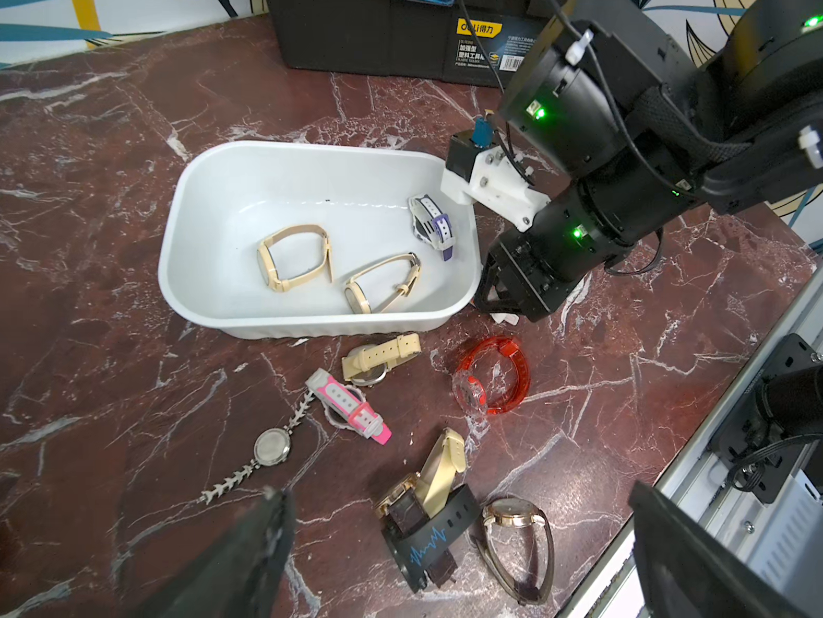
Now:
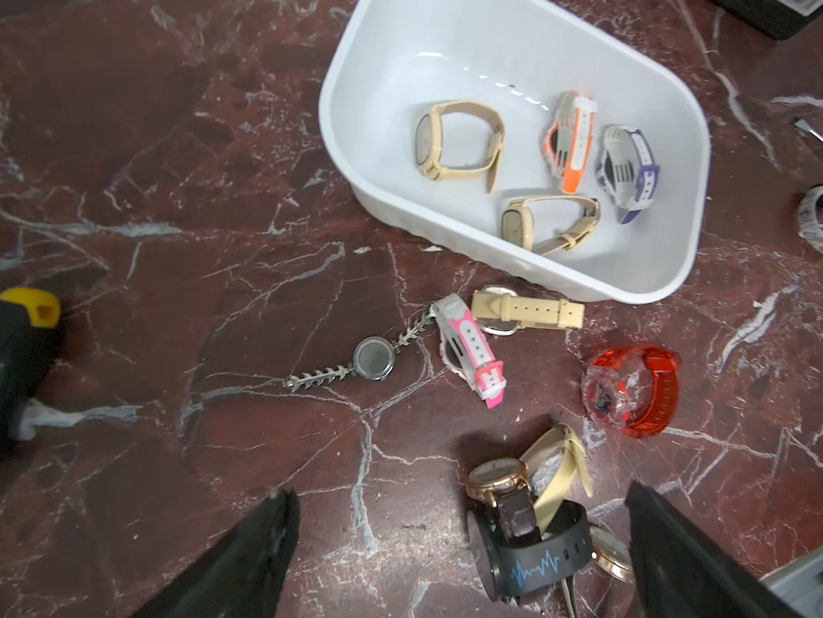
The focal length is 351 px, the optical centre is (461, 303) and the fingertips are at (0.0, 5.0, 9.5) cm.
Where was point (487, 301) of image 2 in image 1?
[350, 362]
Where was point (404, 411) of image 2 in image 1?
[312, 479]
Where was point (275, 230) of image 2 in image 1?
[162, 382]
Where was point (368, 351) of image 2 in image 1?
[265, 444]
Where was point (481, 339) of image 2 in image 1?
[350, 393]
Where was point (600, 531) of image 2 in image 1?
[508, 500]
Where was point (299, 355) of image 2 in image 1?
[208, 472]
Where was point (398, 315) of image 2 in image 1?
[285, 404]
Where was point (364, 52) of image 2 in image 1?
[191, 228]
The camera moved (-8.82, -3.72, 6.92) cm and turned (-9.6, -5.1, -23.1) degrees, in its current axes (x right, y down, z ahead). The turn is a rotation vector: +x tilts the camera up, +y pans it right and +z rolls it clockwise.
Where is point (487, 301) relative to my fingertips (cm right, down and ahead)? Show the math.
Match in image 1: (350, 362)
Lens distortion: small
With the camera's turn undone = (350, 362) rotated by (9.6, 5.1, 23.1) degrees = (381, 263)
Disparity in x = 381 − 487 = -106 px
Pixels from centre = 381 − 461 = -80 px
Depth = (focal length × move right − pixels from centre × move ahead) ÷ disparity = (351 × (-8.82) − (-80) × 6.92) ÷ (-106) = (-3095.82 − (-553.6)) ÷ (-106) = -2542.22 ÷ (-106) = 24.0 cm
Right of the camera = (x − centre x) × depth ÷ focal length = (487 − 461) × 24.0 ÷ 351 = 1.8 cm
Down from the camera = (y − centre y) × depth ÷ focal length = (301 − 303) × 24.0 ÷ 351 = -0.1 cm
From the fingertips = (right, down, depth) − fingertips = (1.8, -0.1, 24.0) − (0.0, 5.0, 9.5) = (1.8, -5.1, 14.5) cm
If I closed now, would that point be between the fingertips? no
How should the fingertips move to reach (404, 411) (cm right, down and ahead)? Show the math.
Match in image 1: (312, 479)
Lens distortion: small
With the camera's turn undone = (312, 479) rotated by (9.6, 5.1, 23.1) degrees = (313, 348)
Disparity in x = 313 − 404 = -91 px
Pixels from centre = 313 − 461 = -148 px
Depth = (focal length × move right − pixels from centre × move ahead) ÷ disparity = (351 × (-8.82) − (-148) × 6.92) ÷ (-91) = (-3095.82 − (-1024.16)) ÷ (-91) = -2071.66 ÷ (-91) = 22.8 cm
Right of the camera ≈ -3.7 cm
Down from the camera ≈ 6.6 cm
From the fingertips = (right, down, depth) − fingertips = (-3.7, 6.6, 22.8) − (0.0, 5.0, 9.5) = (-3.7, 1.6, 13.3) cm
If I closed now, would that point be between the fingertips? no
